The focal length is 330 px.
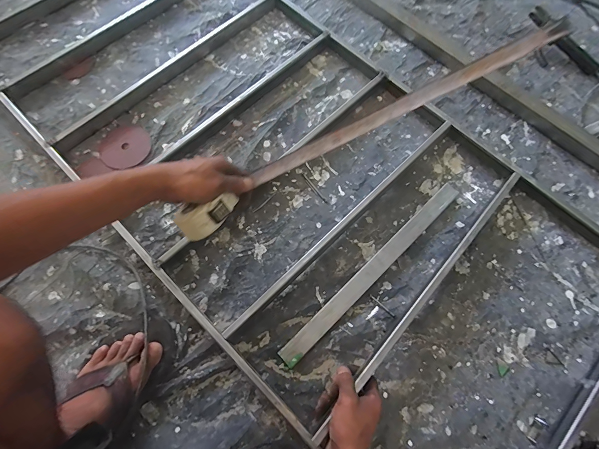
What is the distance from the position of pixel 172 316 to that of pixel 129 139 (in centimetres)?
38.3

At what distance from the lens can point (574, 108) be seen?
2.381 feet

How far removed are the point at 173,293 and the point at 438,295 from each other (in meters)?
0.470

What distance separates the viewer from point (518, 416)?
534mm

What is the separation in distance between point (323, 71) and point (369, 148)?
21.9cm

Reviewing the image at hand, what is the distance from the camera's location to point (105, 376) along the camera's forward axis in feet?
1.641

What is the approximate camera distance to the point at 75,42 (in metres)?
0.771

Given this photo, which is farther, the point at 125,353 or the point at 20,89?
the point at 20,89

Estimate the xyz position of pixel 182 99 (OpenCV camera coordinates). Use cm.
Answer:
(-25.8, -27.4, 71.7)

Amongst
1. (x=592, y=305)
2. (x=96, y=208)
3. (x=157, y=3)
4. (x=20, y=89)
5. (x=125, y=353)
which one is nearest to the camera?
(x=96, y=208)

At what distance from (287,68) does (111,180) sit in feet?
1.614

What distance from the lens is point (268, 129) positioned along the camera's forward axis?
2.262 feet

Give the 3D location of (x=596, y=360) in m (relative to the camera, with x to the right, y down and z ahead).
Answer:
(0.502, 0.230, 0.553)

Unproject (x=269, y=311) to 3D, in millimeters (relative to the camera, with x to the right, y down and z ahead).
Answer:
(-52, 153, 576)

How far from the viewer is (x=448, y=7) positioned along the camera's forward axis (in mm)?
819

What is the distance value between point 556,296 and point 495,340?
147 mm

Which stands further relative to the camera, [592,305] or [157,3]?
[157,3]

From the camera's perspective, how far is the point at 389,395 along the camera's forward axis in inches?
21.19

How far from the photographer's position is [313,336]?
1.807 ft

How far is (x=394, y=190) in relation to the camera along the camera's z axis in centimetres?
66.0

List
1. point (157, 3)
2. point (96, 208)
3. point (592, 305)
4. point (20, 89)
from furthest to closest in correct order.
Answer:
point (157, 3) > point (20, 89) > point (592, 305) > point (96, 208)

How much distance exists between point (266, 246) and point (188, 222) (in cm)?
21.2

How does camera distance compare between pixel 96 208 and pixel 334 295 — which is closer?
pixel 96 208
